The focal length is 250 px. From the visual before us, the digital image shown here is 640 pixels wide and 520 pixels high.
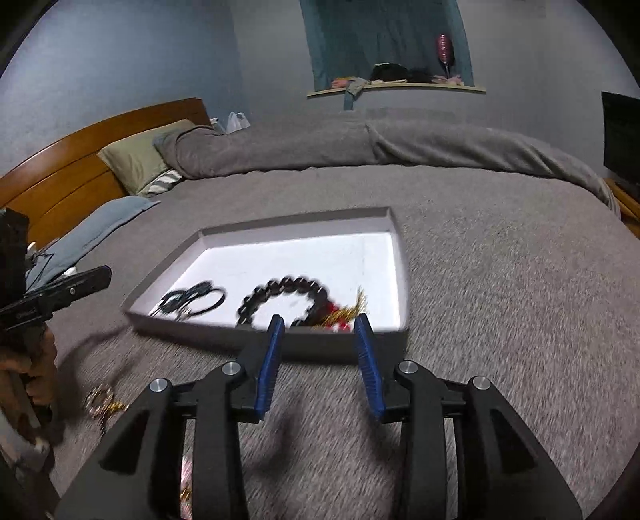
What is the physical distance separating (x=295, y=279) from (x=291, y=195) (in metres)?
0.311

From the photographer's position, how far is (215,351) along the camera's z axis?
189 millimetres

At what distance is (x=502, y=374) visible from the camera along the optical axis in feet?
0.382

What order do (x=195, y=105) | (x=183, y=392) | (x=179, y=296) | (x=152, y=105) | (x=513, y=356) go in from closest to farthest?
(x=183, y=392) → (x=513, y=356) → (x=179, y=296) → (x=152, y=105) → (x=195, y=105)

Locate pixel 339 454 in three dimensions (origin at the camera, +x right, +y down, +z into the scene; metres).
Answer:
(0.012, 0.106, 0.106)

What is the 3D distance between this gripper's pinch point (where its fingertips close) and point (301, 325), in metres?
0.062

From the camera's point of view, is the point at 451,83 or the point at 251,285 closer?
the point at 251,285

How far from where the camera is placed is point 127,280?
34.4 cm

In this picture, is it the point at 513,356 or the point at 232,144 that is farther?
the point at 232,144

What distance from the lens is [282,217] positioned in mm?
325

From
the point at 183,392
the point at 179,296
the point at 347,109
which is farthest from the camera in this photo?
the point at 347,109

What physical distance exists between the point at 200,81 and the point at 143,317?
85.83 inches

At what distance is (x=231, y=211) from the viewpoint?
511mm

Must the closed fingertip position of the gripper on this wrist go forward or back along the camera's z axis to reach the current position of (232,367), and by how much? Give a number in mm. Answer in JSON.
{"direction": "back", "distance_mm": 52}

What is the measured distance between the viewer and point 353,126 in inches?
26.79

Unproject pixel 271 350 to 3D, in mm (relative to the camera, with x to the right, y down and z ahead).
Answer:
(-18, 34, 90)

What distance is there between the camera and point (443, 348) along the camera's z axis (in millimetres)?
153

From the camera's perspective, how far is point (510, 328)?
5.69 inches

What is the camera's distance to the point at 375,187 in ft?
1.547

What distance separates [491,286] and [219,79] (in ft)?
8.120

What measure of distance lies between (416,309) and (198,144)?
1248 millimetres

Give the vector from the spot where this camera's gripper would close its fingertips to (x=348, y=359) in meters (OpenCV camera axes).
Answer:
(0.020, 0.031, 0.031)

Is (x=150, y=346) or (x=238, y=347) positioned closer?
(x=238, y=347)

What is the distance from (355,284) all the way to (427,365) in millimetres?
109

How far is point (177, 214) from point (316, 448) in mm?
679

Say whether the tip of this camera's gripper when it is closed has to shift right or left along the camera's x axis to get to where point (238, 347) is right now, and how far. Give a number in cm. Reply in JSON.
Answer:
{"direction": "left", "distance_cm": 6.4}

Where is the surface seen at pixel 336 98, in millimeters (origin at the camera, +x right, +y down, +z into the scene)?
(169, -1474, 1871)
